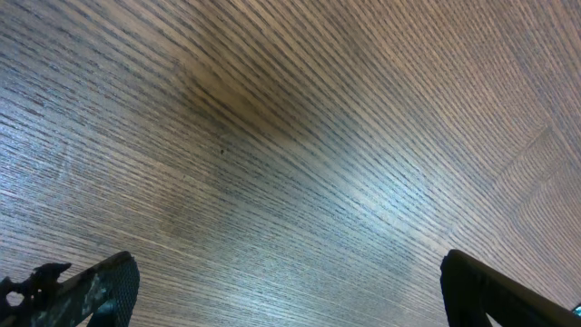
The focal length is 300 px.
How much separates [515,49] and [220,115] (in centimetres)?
13.3

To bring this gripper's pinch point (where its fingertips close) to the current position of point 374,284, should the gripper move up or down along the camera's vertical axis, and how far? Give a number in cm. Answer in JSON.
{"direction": "down", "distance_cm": 3.5}

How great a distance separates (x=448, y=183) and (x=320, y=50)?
10.0 centimetres

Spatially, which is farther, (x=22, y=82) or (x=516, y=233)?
(x=516, y=233)

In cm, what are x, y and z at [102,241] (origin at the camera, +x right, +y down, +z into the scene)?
(-7.1, 2.9, 11.0)

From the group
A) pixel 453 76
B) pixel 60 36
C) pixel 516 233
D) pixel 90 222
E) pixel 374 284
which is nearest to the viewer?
pixel 60 36

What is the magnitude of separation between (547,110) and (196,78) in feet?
0.576

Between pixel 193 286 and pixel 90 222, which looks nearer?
pixel 90 222

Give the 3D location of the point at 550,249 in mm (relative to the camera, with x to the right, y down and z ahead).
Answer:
(189, 62, 213)

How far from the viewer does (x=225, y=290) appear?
137 millimetres

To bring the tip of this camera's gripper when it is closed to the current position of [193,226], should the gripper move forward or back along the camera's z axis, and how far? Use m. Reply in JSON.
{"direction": "forward", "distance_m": 0.024}

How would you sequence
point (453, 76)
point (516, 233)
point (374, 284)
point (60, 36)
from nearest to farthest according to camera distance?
point (60, 36)
point (453, 76)
point (374, 284)
point (516, 233)

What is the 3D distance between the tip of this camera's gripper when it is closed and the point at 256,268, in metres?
0.048

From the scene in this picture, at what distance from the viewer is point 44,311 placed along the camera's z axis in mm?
62

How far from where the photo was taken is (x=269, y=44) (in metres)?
0.100

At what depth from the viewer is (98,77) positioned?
0.089 meters

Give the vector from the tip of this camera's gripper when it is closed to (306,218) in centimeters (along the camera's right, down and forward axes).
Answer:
(0.8, -0.9, 3.9)

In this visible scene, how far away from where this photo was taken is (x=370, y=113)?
0.123m

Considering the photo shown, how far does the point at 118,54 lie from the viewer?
0.088 meters

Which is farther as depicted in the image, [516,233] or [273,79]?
[516,233]

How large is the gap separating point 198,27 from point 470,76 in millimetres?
115

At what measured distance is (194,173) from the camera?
11.0 centimetres

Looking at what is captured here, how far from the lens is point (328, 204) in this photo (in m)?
0.135

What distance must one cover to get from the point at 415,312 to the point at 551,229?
11.2 centimetres

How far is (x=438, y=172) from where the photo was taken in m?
0.148

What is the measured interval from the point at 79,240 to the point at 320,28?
0.116 meters

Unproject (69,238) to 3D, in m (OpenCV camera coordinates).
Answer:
(-0.081, 0.027, 0.106)
